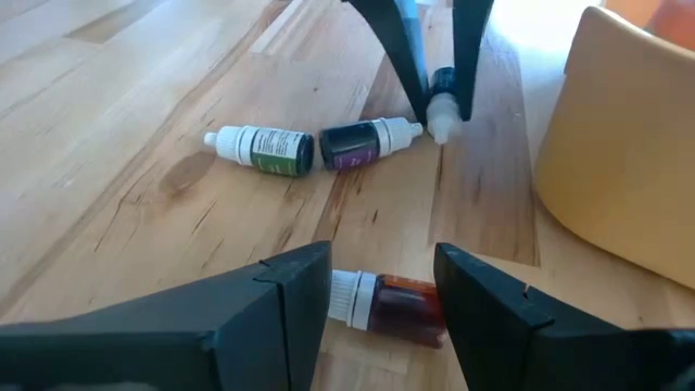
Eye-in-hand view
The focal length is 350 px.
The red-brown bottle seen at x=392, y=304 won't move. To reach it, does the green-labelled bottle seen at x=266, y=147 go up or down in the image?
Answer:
down
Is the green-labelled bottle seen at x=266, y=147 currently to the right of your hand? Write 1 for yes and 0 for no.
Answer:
0
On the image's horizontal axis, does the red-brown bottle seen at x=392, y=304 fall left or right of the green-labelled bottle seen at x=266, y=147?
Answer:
right
